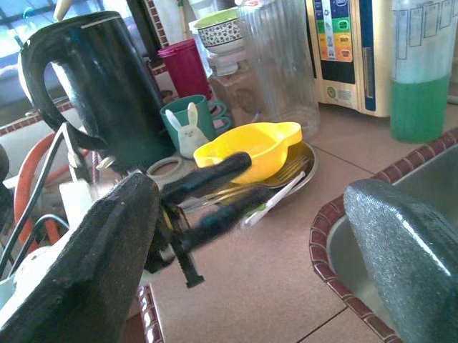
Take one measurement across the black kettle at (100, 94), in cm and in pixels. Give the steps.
True size: about 18.1 cm
Opposite edges: (46, 122), (146, 71)
Size in the image = sqrt((146 - 46)^2 + (122 - 71)^2) = 112 px
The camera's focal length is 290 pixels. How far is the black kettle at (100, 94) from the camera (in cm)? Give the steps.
Depth = focal length * true size / size in the image = 290 * 18.1 / 112 = 46.9 cm
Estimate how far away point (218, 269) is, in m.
0.291
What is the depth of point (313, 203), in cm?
33.4
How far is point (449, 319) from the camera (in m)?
0.060
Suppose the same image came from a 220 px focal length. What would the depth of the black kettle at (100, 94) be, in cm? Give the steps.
Depth = focal length * true size / size in the image = 220 * 18.1 / 112 = 35.6 cm
